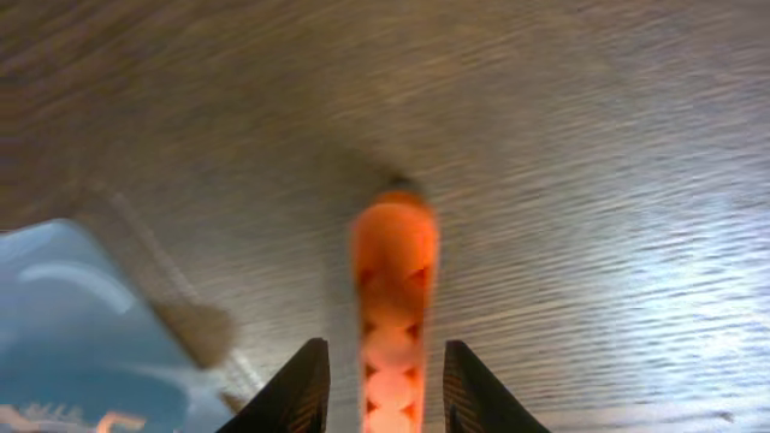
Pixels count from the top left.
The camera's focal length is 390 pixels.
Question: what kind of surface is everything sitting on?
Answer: a dark brown, wood-look surface

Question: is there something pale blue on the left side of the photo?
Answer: yes, there's a shiny pale-blue object at the left edge.

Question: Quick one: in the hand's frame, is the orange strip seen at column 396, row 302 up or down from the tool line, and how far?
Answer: up: 1.4 cm

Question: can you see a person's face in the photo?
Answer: no, there's no face in view.

